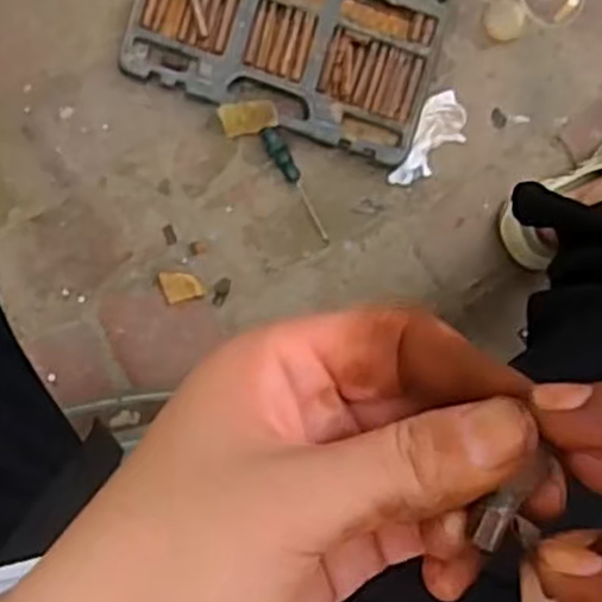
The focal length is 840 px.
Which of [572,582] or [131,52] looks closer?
[572,582]

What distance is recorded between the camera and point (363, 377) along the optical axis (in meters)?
0.208

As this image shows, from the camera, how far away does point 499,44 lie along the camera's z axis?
101.1 cm

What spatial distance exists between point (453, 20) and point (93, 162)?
45.3cm

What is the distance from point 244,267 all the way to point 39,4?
357 millimetres

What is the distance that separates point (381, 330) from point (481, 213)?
0.829 meters

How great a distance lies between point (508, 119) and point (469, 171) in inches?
3.18

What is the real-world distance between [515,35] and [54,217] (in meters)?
0.576

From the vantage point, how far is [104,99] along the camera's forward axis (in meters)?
0.900

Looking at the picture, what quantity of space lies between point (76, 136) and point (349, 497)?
79.2 centimetres

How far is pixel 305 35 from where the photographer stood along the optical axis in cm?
92.6

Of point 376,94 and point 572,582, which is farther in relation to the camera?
point 376,94

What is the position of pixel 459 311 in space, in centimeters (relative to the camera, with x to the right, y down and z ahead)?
(18.4, 1.2, 100.2)

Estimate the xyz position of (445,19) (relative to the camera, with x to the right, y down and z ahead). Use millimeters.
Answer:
(163, -322, 978)

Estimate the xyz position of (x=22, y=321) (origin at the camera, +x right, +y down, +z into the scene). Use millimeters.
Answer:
(-300, 22, 880)

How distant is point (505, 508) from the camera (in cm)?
18.2

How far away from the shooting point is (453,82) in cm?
100.2

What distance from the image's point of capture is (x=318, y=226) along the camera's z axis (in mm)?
958

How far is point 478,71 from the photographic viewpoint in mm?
1008

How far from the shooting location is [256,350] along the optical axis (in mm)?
201
